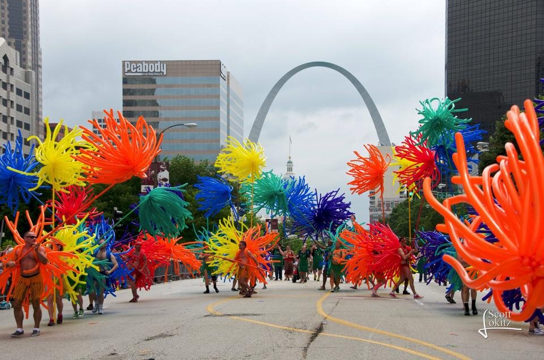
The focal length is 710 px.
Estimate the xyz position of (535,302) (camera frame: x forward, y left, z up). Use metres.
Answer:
(4.81, -1.77, -0.83)

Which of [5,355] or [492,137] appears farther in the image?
[492,137]

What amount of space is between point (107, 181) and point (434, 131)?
29.0 feet

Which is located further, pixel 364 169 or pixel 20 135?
pixel 364 169

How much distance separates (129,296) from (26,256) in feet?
36.8

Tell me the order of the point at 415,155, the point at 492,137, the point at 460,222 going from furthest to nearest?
the point at 492,137 > the point at 415,155 > the point at 460,222

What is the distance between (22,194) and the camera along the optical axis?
16328mm

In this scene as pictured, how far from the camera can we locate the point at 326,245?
26406mm

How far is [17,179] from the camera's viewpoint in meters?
16.4

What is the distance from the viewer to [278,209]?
2608 centimetres

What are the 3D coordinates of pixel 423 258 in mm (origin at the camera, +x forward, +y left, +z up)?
(25016, -5284, -2766)

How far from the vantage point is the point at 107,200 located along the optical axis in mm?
57906

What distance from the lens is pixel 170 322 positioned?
45.6 feet

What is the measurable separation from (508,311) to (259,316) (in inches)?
379

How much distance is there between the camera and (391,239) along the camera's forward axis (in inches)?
824

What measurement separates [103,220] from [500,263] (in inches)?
609

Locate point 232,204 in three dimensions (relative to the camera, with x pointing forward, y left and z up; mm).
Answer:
(25312, 1394, -873)

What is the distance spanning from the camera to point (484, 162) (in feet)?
157

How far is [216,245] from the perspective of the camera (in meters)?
22.7

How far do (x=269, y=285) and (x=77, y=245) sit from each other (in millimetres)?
16212

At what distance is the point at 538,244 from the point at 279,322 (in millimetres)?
9238

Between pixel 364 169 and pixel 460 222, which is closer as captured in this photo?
pixel 460 222

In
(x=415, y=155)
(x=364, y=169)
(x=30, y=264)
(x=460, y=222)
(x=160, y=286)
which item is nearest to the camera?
(x=460, y=222)
